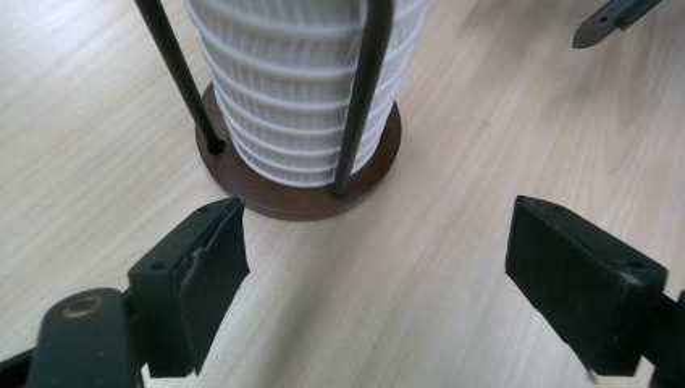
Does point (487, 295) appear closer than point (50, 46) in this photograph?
Yes

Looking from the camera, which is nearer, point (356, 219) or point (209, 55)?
point (209, 55)

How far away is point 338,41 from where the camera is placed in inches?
3.63

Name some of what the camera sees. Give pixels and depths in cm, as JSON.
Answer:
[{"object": "lowest cups", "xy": [299, 80], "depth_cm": 10.3}]

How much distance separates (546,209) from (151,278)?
8.9 centimetres

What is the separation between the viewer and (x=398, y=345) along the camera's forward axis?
158 millimetres

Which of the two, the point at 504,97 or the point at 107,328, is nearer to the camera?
the point at 107,328

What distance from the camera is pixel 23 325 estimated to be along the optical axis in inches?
5.57

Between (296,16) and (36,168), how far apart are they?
16.2cm

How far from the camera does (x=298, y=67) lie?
10.0cm

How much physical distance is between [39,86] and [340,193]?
0.560ft

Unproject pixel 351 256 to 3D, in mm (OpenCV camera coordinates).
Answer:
(4, 30, 171)

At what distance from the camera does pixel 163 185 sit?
173 millimetres

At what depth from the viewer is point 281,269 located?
16.4cm

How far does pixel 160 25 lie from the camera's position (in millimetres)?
103

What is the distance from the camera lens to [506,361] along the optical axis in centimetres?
16.2

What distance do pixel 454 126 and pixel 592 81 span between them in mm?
119

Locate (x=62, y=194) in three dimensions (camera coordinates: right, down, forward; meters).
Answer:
(-0.133, 0.000, 0.164)
